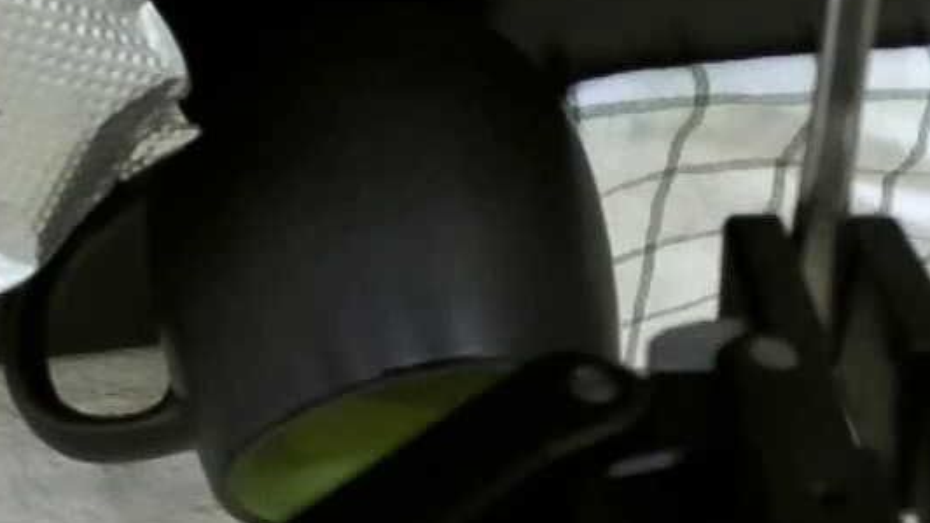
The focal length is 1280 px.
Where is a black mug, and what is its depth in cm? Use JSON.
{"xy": [376, 223], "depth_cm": 25.1}
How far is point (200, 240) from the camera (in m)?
0.263
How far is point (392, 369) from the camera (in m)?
0.238
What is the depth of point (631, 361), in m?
0.462
